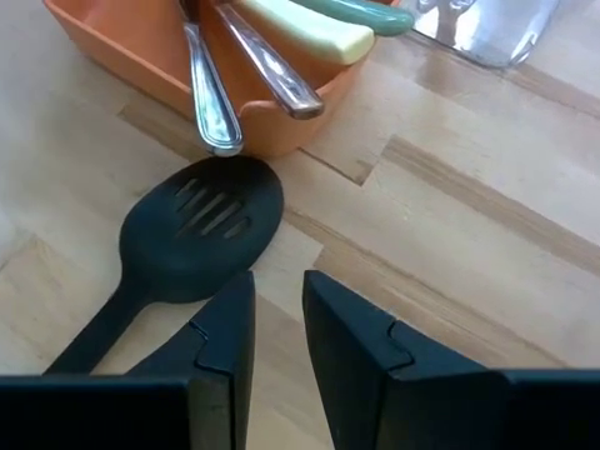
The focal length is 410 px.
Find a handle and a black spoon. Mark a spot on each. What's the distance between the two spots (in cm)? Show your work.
Handle: pixel (216, 119), depth ~ 18.4 cm
Black spoon: pixel (200, 226), depth ~ 20.8 cm
Offset across the image ~ 5.0 cm
Depth offset = 20.8 - 18.4 = 2.4 cm
Distance = sqrt(offset across the image**2 + depth offset**2) = sqrt(5.0**2 + 2.4**2) = 5.5 cm
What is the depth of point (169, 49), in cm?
27.5
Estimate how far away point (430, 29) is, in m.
0.28
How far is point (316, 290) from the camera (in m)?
0.09
